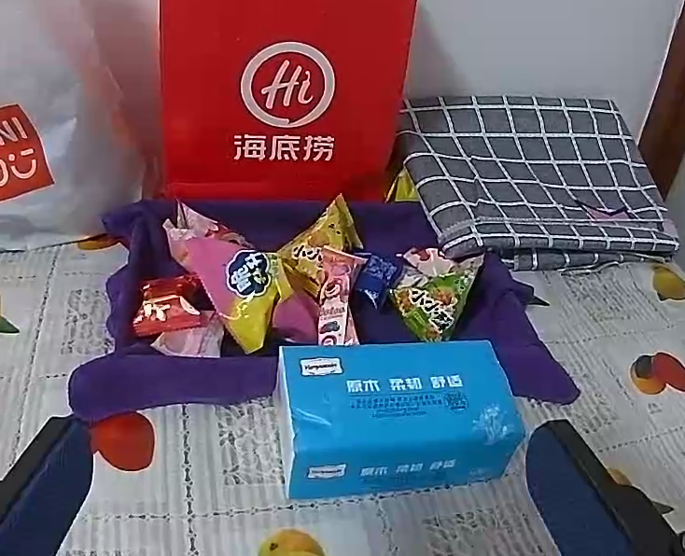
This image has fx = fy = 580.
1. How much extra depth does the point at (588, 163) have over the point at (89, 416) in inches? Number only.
11.7
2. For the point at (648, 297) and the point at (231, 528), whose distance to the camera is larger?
point at (648, 297)
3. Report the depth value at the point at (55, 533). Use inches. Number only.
3.5
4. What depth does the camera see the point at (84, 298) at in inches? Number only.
18.2
